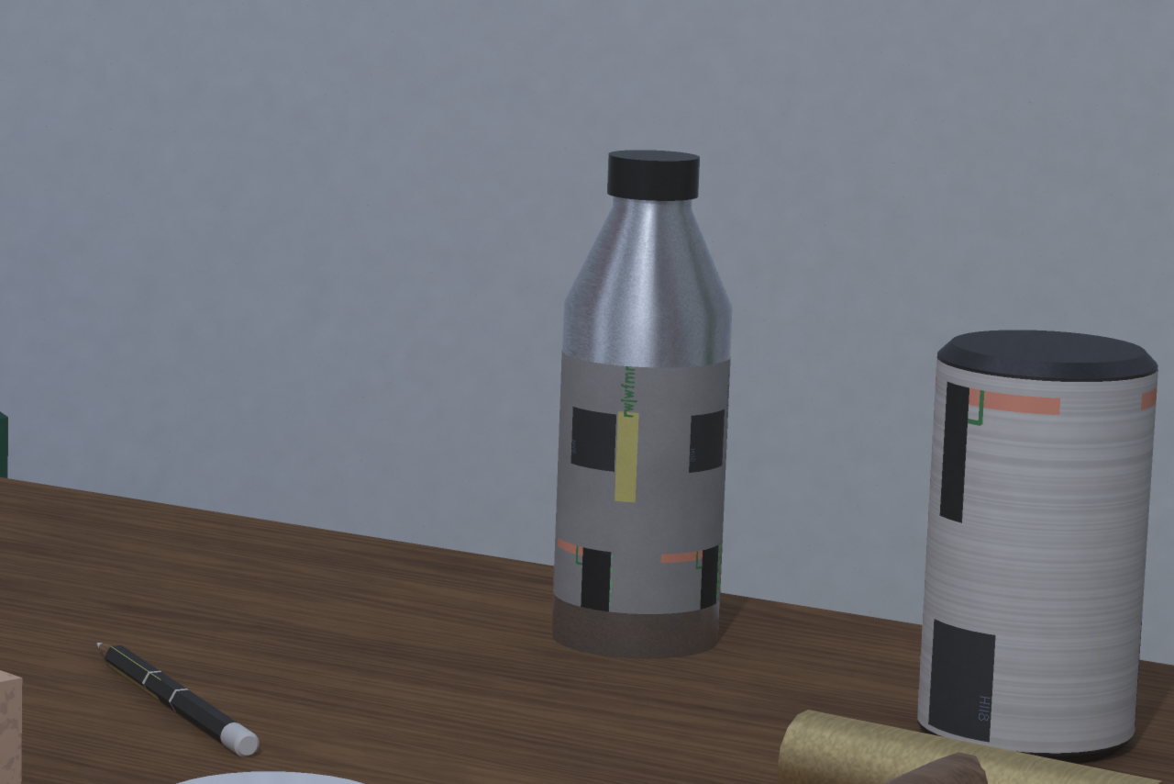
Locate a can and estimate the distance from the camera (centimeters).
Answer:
(1037,542), 108.5 centimeters

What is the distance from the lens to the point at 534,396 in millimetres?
3736

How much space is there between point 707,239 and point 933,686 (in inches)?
102.16

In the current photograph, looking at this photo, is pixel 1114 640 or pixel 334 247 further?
pixel 334 247

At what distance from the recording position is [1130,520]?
1.095 meters

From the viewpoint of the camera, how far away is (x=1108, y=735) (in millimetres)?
1104

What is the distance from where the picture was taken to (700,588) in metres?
1.214

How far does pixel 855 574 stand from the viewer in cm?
374.8

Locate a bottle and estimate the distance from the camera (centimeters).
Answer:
(643, 424), 119.5 centimeters

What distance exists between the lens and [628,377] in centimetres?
119.3

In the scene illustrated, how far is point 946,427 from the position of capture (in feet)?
3.607

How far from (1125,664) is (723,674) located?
0.147m

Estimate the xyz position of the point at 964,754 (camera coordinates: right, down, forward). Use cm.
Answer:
(10.4, 10.0, 101.7)

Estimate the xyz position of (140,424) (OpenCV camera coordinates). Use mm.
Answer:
(-455, 33, 3765)

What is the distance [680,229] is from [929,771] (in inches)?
10.31

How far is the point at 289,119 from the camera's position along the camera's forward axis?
370.1cm

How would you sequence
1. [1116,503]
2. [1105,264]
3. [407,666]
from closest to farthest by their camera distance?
[1116,503] → [407,666] → [1105,264]

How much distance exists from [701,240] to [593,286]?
0.128 ft

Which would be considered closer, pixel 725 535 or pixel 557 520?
pixel 557 520
